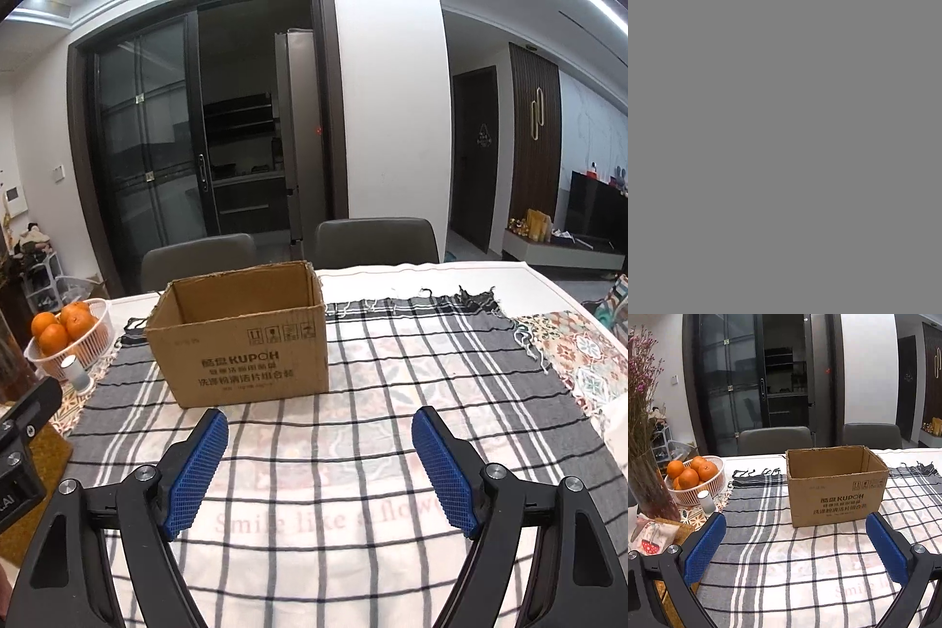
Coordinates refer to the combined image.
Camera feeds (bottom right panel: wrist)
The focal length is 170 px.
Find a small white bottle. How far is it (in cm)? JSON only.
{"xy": [706, 501], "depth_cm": 43.3}
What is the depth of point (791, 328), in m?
1.57
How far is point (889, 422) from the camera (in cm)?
154.5
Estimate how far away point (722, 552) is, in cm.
34.0
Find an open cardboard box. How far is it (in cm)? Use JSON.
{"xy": [836, 490], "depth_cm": 35.6}
